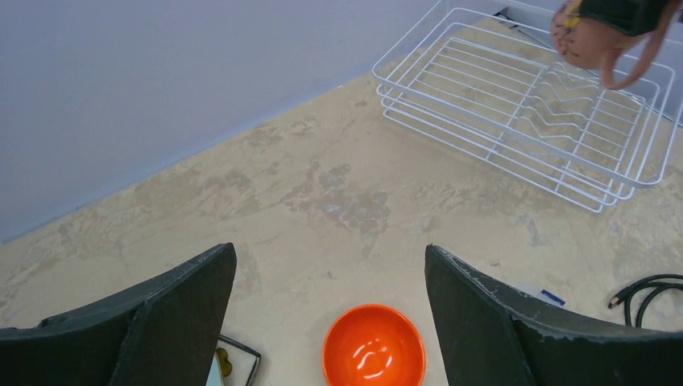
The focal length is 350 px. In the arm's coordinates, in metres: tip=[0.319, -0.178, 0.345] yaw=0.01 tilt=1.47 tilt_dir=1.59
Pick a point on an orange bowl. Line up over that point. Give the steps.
Orange bowl: at (373, 349)
Spot straight below the gripper: (361, 373)
Offset right in the image: about 0.014 m
Offset up in the image: about 0.025 m
Image right, in the arm's axes = (cos(yaw), sin(yaw)) = (cos(0.01), sin(0.01)) = (1.000, 0.010)
Image up, in the arm's axes = (-sin(yaw), cos(yaw)) = (-0.010, 1.000)
Move = offset right * image right + offset up * image up = 0.014 * (1.000, 0.010) + 0.025 * (-0.010, 1.000) = (0.014, 0.025) m
Goal = tip + move = (0.319, -0.178) + (0.014, 0.025) = (0.333, -0.153) m
Length of the move = sqrt(0.014^2 + 0.025^2) = 0.029 m
Lined up before moving (within 0.02 m)? 0.029 >= 0.02, so no
